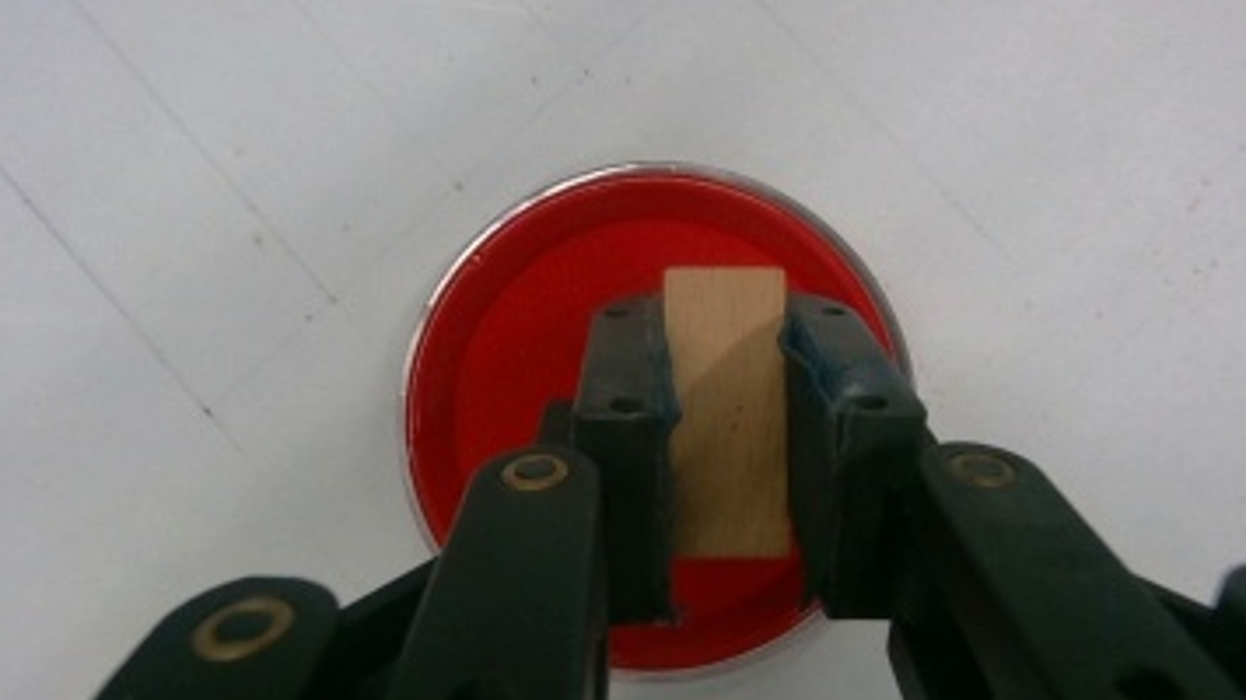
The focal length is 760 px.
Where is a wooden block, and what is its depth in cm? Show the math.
Position in the image: (722, 302)
Endpoints: (726, 271), (726, 554)
Size in the image = 554 - 271 = 283 px
Real size ≈ 3.8 cm
Depth = focal length × real size / size in the image = 760 × 3.8 / 283 = 10.2 cm
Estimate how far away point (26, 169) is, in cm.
13.7
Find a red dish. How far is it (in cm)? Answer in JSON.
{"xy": [579, 250], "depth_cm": 11.8}
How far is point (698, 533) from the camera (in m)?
0.102
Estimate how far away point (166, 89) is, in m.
0.136
